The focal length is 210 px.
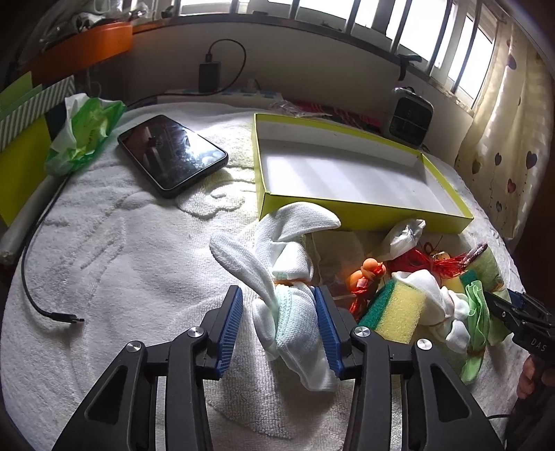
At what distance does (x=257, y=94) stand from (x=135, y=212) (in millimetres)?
344

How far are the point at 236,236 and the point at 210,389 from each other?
10.5 centimetres

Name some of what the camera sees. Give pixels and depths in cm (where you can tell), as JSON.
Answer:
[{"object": "loose cable", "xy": [62, 316]}, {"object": "yellow-green sponge", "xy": [399, 312], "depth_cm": 10.3}, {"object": "green bag", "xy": [83, 132]}, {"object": "open yellow-green box", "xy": [364, 208], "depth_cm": 14.8}, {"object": "phone", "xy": [170, 156], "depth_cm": 18.3}]

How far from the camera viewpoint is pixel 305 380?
87 millimetres

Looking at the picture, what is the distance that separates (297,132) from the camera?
24.1 cm

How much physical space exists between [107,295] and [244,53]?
20.41 inches

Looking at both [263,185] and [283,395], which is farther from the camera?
[263,185]

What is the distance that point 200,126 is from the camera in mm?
261

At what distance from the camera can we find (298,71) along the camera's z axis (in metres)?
0.401

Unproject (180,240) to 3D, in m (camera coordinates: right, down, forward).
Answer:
(-0.070, 0.004, 0.143)

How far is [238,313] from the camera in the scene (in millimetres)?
107

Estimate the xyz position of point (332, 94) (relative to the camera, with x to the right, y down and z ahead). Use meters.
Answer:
(0.144, -0.363, 0.449)

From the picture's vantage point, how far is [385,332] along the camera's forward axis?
0.314ft

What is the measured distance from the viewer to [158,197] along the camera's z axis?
0.164m

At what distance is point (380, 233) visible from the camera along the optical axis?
0.591 feet

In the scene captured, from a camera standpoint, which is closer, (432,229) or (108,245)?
(108,245)

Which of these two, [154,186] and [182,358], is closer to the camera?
[182,358]

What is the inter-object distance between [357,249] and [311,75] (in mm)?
473
